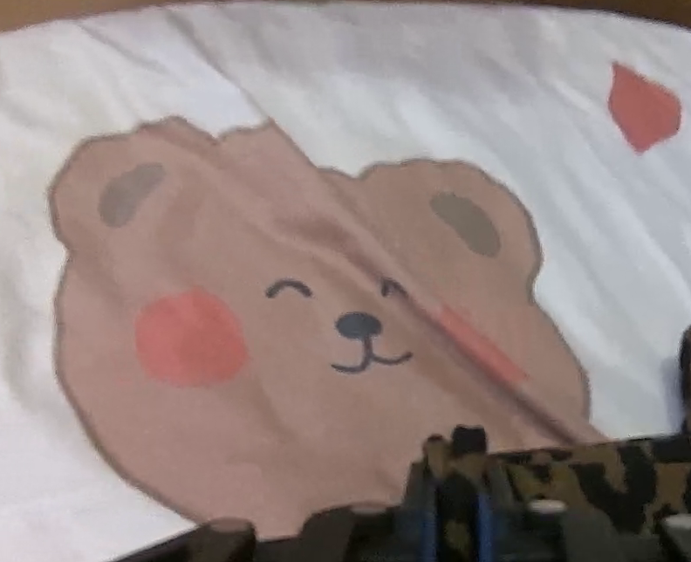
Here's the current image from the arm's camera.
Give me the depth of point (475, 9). Approximately 0.379m
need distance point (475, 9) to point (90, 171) Approximately 0.258m
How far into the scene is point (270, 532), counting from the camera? Approximately 0.185m
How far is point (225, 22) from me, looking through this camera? Approximately 0.326m
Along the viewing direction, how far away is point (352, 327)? Approximately 0.228m
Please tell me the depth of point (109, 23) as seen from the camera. Approximately 0.310m
